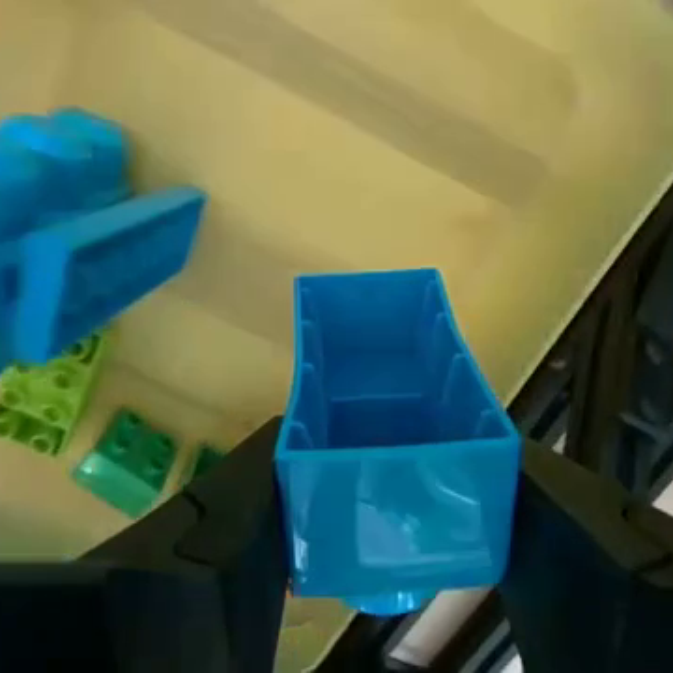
<question>I'd like to know the width of the small blue hollow block at (382, 475).
1. 0.03 metres 2. 0.02 metres</question>
<answer>1</answer>
<question>Of the two, the yellow tray and the small blue hollow block at (382, 475), which one is farther back?
1. the small blue hollow block 2. the yellow tray</question>
<answer>2</answer>
<question>Distance, the small blue hollow block at (382, 475) to the yellow tray at (462, 137)?
1. 0.30 metres 2. 0.17 metres 3. 0.10 metres</question>
<answer>2</answer>
